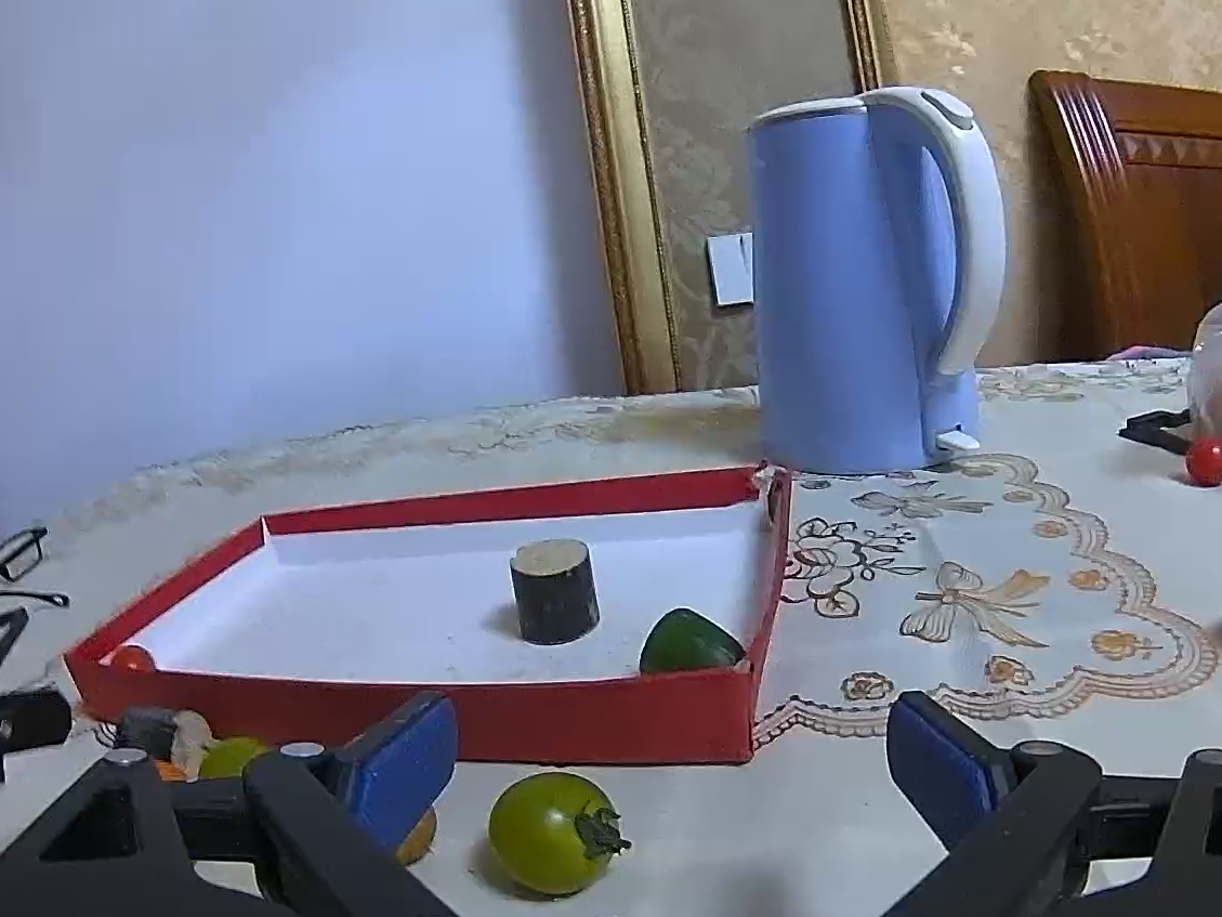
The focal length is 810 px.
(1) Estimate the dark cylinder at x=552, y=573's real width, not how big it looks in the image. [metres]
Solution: It's about 0.034m across.
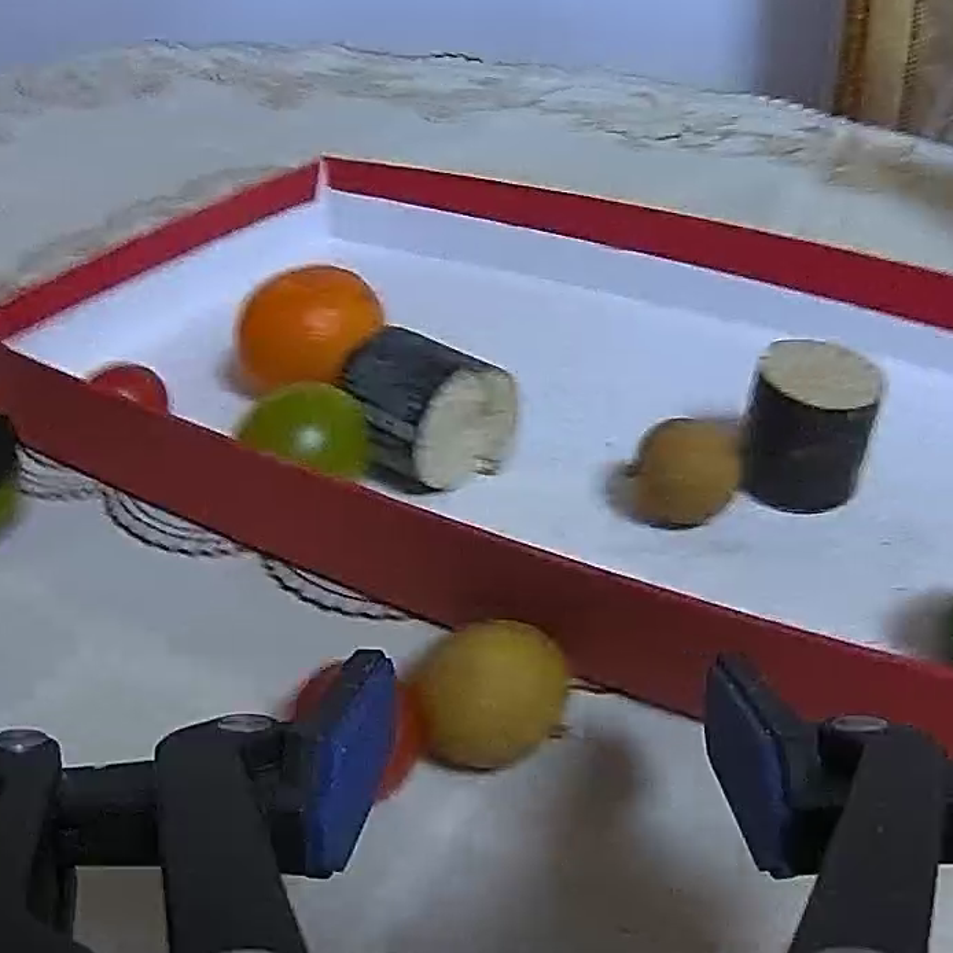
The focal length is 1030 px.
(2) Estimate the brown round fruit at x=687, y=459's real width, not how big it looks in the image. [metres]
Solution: It's about 0.027m across.
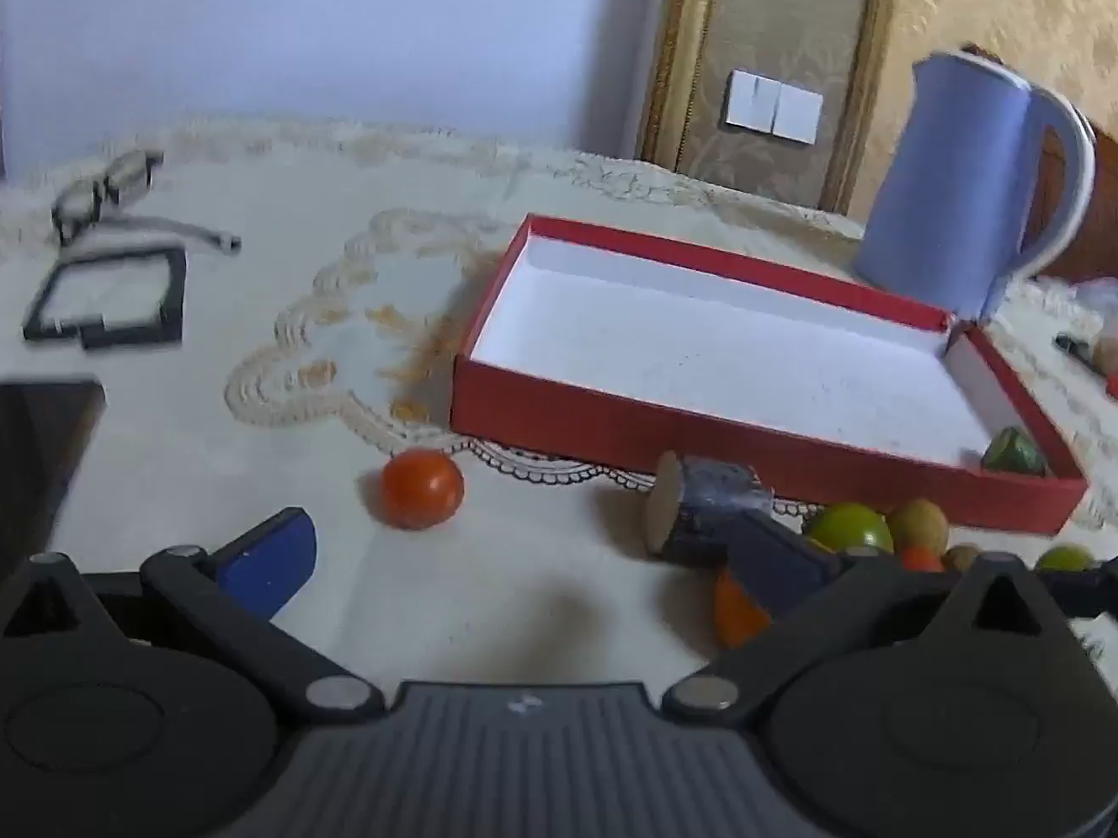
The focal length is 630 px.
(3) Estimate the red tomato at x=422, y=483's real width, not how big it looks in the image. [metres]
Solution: It's about 0.026m across.
